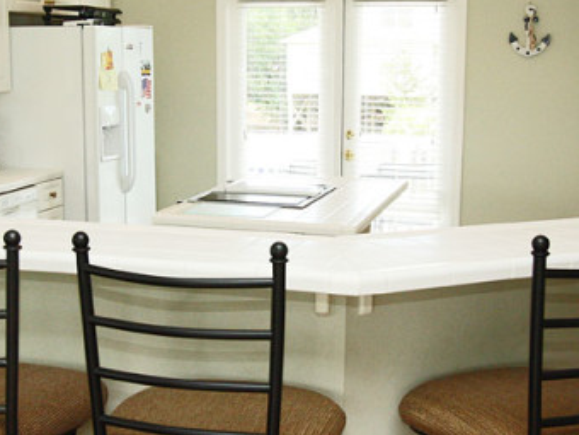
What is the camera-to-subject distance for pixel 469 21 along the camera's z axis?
6061 millimetres

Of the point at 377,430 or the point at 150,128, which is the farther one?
the point at 150,128

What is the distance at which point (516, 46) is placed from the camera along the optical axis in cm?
600

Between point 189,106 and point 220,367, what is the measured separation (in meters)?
4.46

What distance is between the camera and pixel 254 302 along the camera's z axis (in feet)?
7.06

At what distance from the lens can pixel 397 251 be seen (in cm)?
215

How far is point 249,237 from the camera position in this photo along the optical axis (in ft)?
7.71

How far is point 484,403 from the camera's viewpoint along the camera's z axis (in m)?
2.04

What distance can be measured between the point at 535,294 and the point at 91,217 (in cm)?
398

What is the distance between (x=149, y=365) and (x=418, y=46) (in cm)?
432

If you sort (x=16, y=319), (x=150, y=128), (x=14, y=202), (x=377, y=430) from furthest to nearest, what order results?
(x=150, y=128) > (x=14, y=202) > (x=377, y=430) > (x=16, y=319)

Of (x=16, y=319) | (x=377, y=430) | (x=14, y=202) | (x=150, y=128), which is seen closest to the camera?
(x=16, y=319)

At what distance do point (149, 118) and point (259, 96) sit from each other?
2.68 feet

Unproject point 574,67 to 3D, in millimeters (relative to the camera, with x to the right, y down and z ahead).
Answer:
(1694, -892, 5946)

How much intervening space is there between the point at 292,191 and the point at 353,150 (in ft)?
5.34

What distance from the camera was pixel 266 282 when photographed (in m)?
1.72

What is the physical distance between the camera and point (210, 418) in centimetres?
191

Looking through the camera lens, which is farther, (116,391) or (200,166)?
(200,166)

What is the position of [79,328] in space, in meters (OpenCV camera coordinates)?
(-0.50, 0.26, 2.31)

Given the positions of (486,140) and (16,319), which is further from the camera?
(486,140)

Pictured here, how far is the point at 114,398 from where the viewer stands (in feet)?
7.63

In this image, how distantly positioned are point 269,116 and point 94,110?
1449 mm

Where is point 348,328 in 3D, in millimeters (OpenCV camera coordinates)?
(128, 243, 2159)
